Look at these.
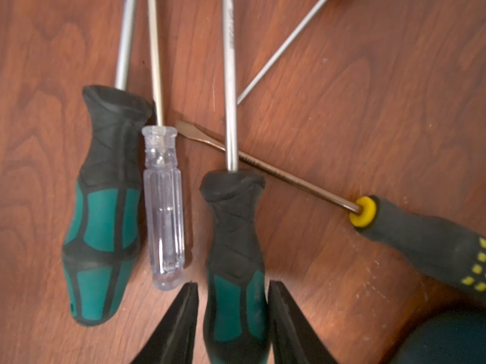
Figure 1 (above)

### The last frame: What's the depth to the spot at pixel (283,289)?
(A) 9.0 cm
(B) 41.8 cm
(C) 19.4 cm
A

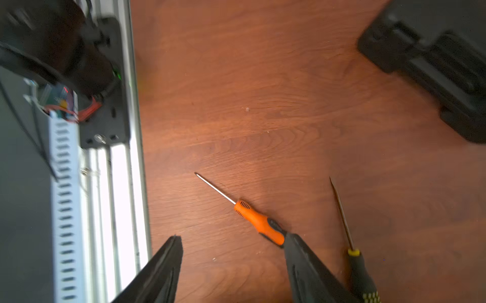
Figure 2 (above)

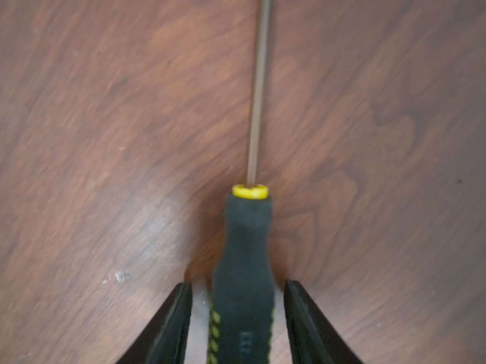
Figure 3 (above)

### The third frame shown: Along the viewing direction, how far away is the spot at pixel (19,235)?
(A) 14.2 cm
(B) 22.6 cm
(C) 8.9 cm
C

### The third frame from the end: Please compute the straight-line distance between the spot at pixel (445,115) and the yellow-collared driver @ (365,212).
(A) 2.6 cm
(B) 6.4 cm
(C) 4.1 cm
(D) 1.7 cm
B

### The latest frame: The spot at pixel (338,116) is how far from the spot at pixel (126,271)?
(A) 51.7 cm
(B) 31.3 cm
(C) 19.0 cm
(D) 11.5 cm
D

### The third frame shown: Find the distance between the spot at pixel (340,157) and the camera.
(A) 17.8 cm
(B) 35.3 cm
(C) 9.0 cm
C

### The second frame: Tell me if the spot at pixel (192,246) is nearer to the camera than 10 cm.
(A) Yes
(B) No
B

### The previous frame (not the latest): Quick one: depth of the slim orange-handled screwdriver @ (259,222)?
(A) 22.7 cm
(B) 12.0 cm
A

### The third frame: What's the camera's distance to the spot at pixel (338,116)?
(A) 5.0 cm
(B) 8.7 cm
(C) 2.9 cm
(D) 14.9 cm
B

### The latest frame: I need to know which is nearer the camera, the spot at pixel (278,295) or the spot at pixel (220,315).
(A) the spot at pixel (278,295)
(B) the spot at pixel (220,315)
B

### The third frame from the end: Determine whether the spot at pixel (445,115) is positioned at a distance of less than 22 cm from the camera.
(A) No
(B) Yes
B

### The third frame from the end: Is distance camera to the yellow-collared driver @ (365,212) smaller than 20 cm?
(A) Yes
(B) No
A

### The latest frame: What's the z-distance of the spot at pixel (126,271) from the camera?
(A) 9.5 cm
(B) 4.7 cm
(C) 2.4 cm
A

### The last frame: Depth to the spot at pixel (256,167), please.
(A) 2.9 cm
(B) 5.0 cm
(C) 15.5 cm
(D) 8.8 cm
D

